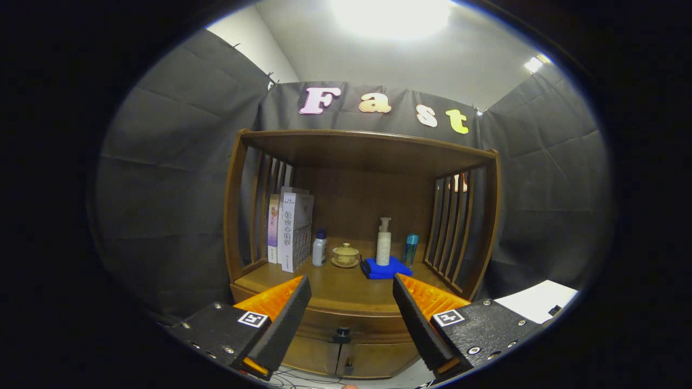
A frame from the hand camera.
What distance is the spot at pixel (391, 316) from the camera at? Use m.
about 0.273m

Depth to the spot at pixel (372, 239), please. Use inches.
about 24.5in

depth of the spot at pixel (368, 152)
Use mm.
about 382mm

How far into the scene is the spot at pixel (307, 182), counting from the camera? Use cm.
about 64.6cm

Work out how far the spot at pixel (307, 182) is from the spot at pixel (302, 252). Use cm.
about 29.4cm

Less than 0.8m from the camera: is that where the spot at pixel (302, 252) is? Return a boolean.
true

